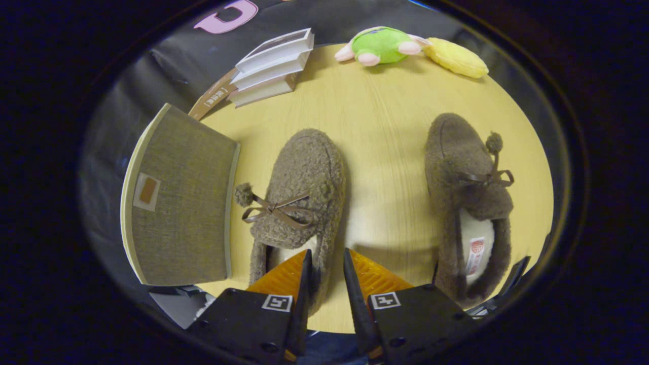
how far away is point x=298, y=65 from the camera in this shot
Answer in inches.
9.1 inches.
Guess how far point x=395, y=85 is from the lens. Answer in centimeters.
23.5 centimeters.
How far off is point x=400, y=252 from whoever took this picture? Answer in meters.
0.159 meters.
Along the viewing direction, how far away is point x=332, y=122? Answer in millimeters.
239 millimeters.
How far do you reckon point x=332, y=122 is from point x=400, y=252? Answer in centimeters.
22.5 centimeters.
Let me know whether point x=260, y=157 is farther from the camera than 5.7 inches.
Yes.
